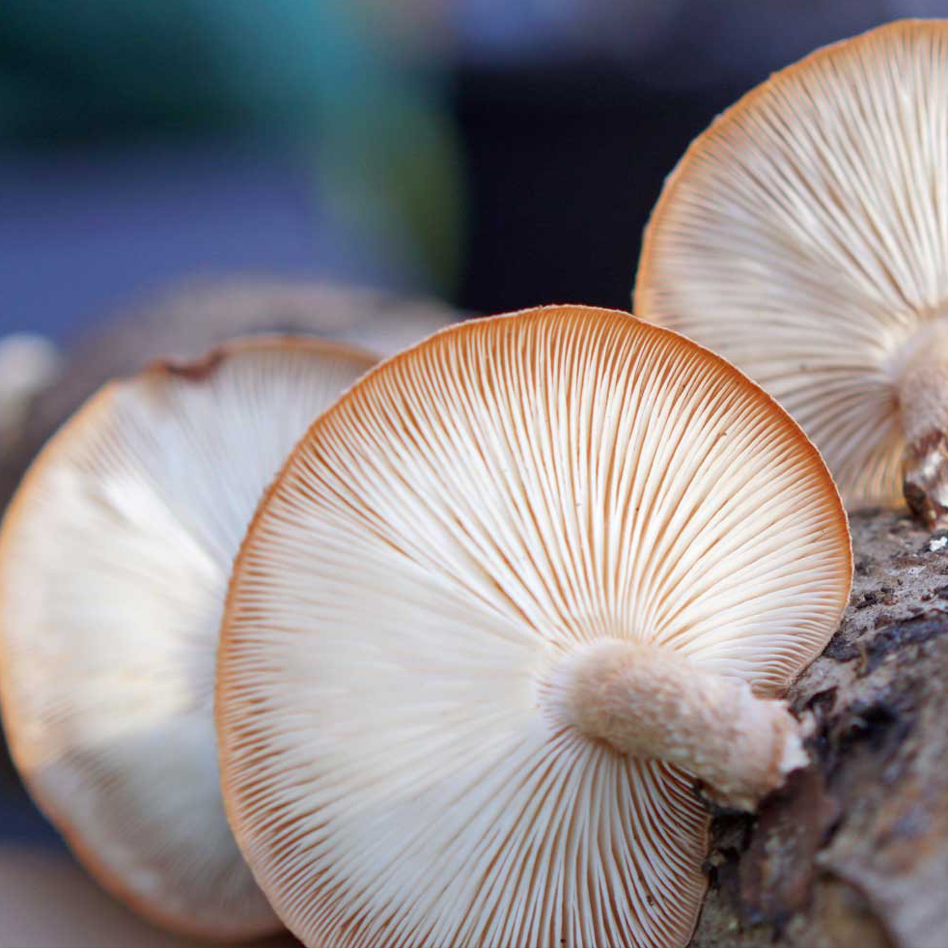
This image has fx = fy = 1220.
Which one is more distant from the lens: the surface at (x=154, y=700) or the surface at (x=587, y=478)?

The surface at (x=154, y=700).

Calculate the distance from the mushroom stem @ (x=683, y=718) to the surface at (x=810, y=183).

7.0 cm.

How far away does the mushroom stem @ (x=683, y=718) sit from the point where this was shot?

11.9 cm.

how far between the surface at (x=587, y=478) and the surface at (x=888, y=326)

5.6 cm.

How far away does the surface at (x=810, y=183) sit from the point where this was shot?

15.1 cm.

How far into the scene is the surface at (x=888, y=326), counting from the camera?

16.0 cm.

